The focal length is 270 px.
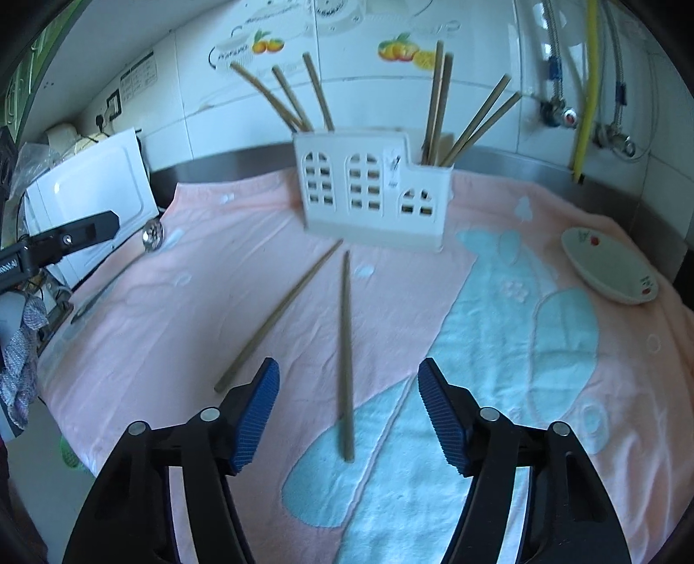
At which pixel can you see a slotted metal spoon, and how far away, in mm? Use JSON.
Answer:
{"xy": [149, 236], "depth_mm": 388}

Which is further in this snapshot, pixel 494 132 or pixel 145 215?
pixel 145 215

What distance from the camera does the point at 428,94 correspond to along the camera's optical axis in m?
0.32

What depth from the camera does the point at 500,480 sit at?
0.148 feet

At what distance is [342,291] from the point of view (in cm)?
27.1

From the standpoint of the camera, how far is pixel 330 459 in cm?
14.7

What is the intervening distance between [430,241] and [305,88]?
34.0cm

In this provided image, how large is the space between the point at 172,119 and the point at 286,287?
54.5 cm

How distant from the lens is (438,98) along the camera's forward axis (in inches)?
7.13

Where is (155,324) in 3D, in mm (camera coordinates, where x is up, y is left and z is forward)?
(-34, 216, 246)

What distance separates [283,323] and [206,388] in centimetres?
9.3

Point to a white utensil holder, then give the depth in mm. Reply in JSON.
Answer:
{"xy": [372, 195], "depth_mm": 295}

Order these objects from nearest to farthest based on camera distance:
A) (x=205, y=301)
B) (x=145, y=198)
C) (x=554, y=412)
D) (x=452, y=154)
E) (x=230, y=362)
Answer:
1. (x=554, y=412)
2. (x=230, y=362)
3. (x=452, y=154)
4. (x=205, y=301)
5. (x=145, y=198)

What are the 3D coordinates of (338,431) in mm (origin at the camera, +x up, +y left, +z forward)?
(-91, 5, 162)

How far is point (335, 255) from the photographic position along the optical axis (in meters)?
0.32

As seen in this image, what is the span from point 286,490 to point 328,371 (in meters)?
0.10

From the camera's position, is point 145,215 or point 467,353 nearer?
point 467,353

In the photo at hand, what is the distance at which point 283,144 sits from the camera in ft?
1.35

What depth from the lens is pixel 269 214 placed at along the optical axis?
434mm

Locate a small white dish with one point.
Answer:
(607, 273)
